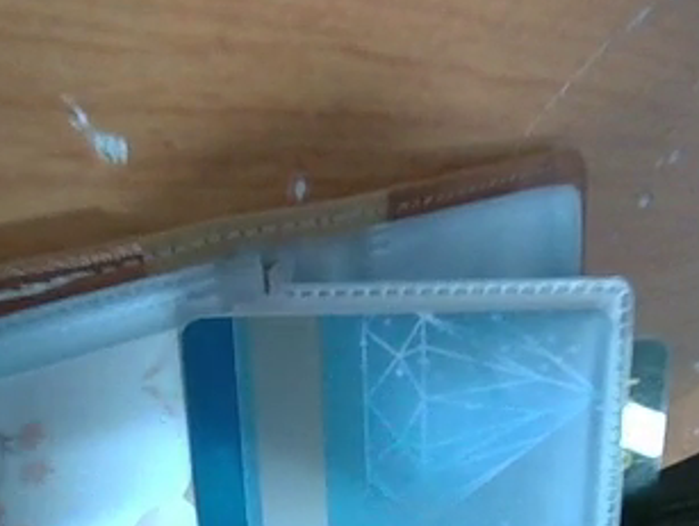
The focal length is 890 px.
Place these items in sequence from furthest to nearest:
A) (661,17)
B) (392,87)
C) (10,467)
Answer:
(661,17)
(392,87)
(10,467)

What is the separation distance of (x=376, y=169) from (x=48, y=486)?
0.238ft

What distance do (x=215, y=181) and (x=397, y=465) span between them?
0.047 metres

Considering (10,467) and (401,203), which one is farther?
(401,203)

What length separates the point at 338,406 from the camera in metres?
0.112

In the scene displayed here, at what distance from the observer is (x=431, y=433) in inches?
4.43

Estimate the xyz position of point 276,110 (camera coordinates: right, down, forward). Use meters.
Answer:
(-0.010, -0.022, 0.131)

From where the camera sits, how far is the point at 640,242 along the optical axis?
208 millimetres

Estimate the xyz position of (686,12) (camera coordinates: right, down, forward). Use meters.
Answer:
(0.076, -0.056, 0.204)

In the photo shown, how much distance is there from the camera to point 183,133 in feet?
0.399

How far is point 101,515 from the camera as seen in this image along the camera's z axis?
0.107 meters

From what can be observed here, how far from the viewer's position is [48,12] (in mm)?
107

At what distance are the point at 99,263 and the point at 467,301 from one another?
47mm

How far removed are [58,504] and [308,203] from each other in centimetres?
5.9

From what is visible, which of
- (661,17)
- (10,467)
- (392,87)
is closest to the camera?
(10,467)

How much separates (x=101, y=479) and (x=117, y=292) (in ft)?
0.074

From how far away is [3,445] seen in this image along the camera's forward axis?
0.097 m

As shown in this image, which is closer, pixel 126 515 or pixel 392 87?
pixel 126 515

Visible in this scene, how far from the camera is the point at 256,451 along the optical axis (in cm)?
11.4

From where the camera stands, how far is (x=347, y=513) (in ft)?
0.380

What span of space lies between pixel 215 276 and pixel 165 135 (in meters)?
0.021

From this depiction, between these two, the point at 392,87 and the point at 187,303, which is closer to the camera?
the point at 187,303

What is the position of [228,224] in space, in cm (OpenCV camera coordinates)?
(-1.7, -0.5, 12.9)
